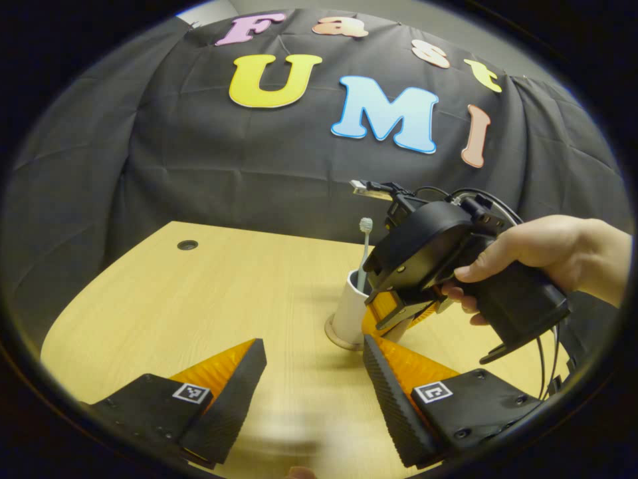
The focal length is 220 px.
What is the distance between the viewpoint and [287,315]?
0.373 meters

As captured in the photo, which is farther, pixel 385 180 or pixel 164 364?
pixel 385 180

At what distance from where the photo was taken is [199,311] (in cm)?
32.3

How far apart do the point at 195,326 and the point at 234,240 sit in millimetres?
403

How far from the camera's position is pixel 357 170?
78.0 centimetres

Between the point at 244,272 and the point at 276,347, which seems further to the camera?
the point at 244,272

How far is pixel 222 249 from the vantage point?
1.885 feet

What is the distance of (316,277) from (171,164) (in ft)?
2.636

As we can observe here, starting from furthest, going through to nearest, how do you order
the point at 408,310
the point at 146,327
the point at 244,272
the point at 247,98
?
the point at 247,98
the point at 244,272
the point at 146,327
the point at 408,310

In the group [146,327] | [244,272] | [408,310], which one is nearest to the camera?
[408,310]

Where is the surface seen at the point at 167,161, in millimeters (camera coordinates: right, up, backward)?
(-649, 387, -690)

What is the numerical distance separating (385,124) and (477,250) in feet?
2.620

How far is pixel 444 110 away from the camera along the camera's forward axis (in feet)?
2.132

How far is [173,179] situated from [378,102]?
3.040 feet

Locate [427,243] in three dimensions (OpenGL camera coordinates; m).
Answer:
(0.070, -0.002, -0.125)

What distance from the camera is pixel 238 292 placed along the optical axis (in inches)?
16.08

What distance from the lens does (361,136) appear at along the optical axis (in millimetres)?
735

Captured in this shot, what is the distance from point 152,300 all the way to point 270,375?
285 mm

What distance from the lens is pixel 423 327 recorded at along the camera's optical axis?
1.220 ft

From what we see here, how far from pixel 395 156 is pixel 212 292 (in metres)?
0.823

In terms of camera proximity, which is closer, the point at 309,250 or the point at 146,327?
the point at 146,327

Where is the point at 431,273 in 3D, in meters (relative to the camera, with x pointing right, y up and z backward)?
(0.091, -0.030, -0.153)

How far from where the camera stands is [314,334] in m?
0.332
